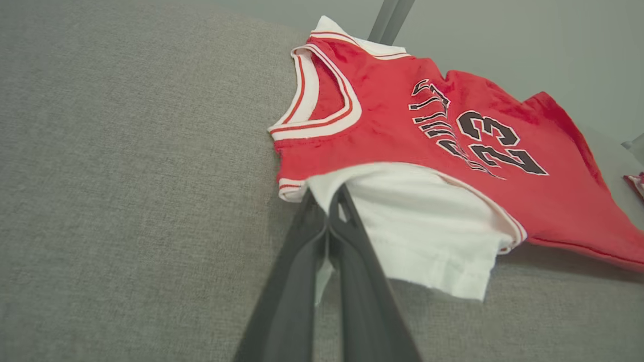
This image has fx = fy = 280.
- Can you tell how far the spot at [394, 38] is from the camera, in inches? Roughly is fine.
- 27 inches.
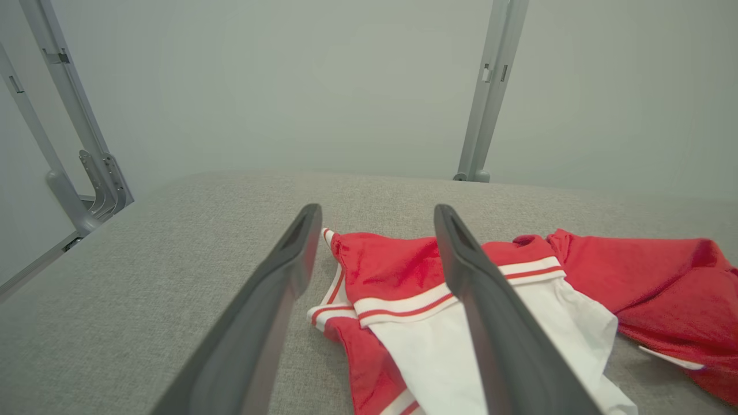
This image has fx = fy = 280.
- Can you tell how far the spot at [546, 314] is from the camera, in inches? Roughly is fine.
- 7 inches.
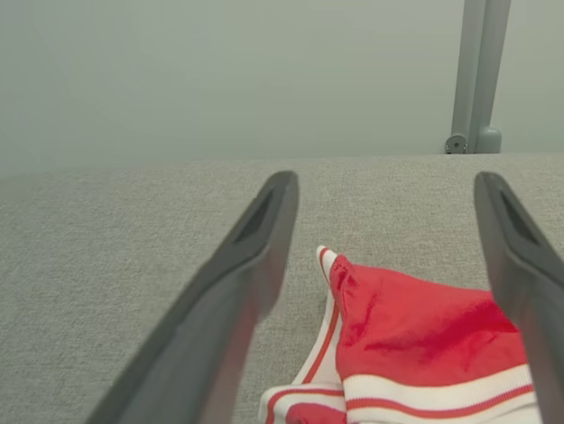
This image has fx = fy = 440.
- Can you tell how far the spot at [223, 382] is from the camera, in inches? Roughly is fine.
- 3 inches.
